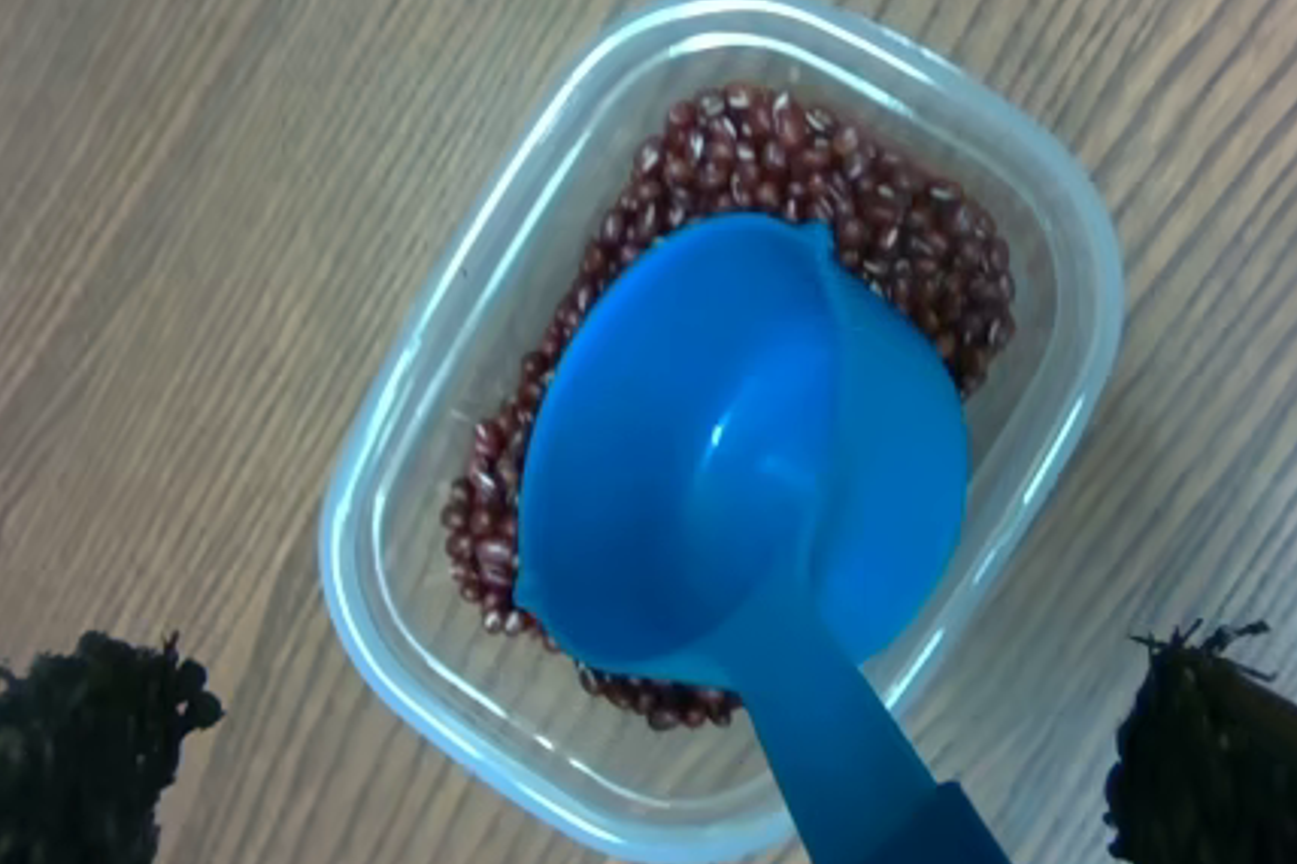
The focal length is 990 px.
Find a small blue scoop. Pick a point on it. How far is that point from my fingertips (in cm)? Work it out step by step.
Where the fingertips would meet: at (659, 696), depth ≈ 9.5 cm
Small blue scoop: at (746, 447), depth ≈ 17.7 cm
Forward = object depth - fingertip depth = 17.7 - 9.5 = 8.2 cm
Right of the fingertips ≈ 1.6 cm
Down from the fingertips ≈ -1.5 cm
Total distance = √(forward² + right² + down²) = √(8.2² + 1.6² + (-1.5)²) = 8.5 cm
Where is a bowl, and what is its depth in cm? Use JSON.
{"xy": [665, 798], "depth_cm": 19.1}
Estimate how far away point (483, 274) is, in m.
0.189
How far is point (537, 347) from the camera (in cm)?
21.5
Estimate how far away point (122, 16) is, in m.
0.279
